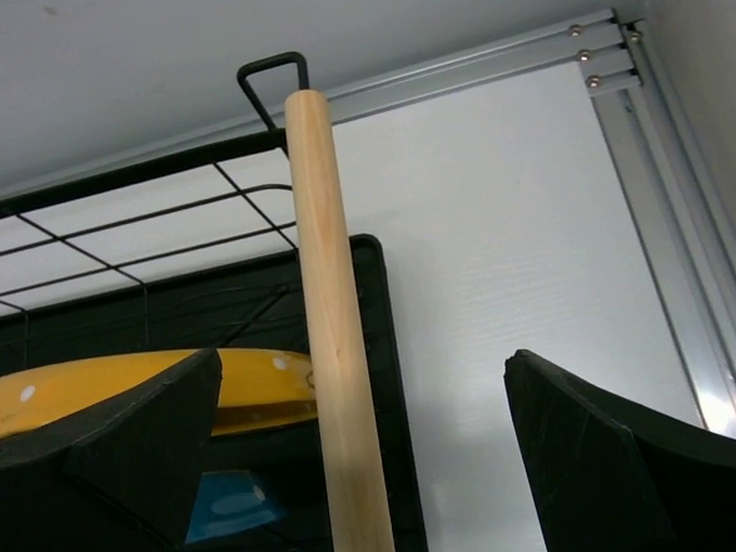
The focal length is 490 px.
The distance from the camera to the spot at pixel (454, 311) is 38.6 cm.
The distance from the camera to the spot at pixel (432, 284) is 39.7 cm.
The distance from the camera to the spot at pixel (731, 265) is 36.3 cm.
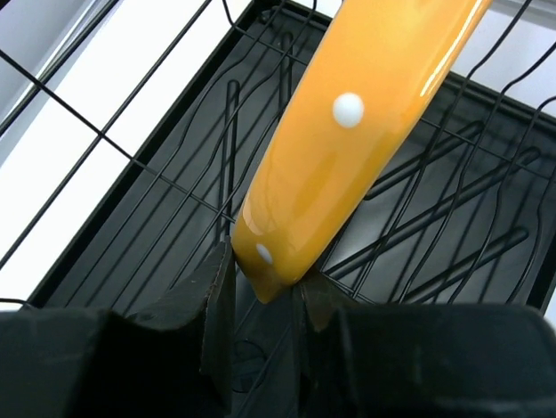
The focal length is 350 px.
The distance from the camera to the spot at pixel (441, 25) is 6.8 cm.
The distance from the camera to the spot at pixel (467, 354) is 3.1 cm.
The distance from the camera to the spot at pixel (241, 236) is 11.8 cm.
